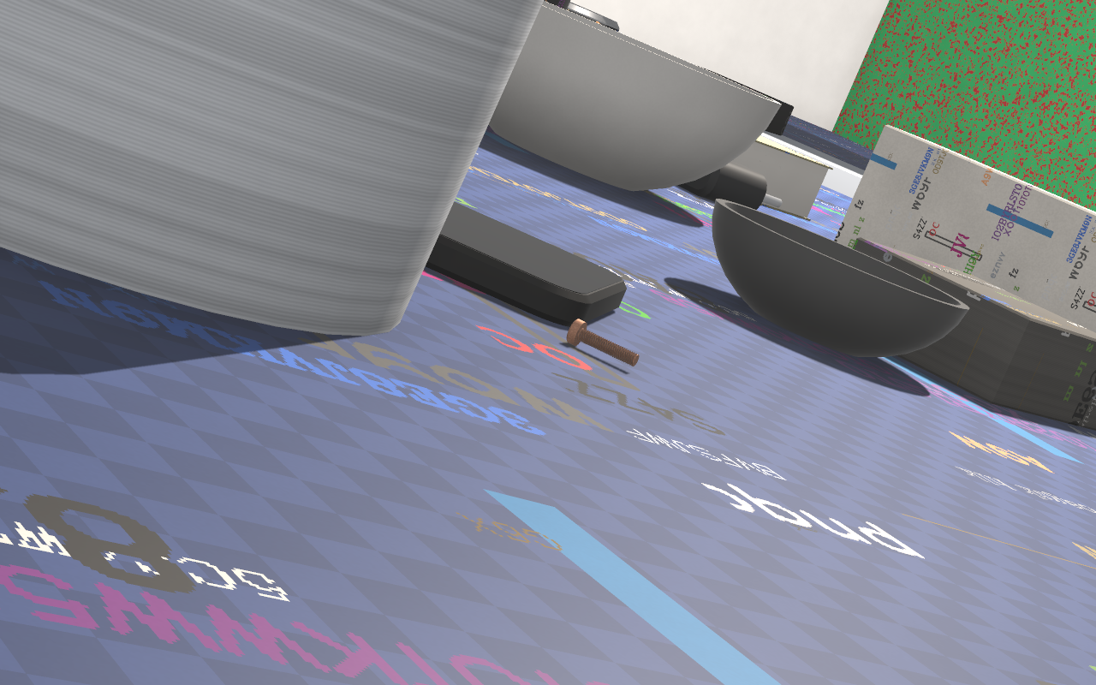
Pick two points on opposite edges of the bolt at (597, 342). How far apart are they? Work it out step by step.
Actual size ≈ 1.6 cm
Opposite edges: (570, 328), (636, 362)
Size in the image = √((636 - 570)² + (362 - 328)²) = 74 px
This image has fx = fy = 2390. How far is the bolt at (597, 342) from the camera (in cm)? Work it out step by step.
Distance from the camera = focal length · actual size / size in the image = 2390 · 1.6 / 74 = 51.7 cm
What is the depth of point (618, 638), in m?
0.299
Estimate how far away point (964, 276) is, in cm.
83.6
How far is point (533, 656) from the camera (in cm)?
27.6
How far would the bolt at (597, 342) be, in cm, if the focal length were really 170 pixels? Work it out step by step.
Distance from the camera = focal length · actual size / size in the image = 170 · 1.6 / 74 = 3.7 cm
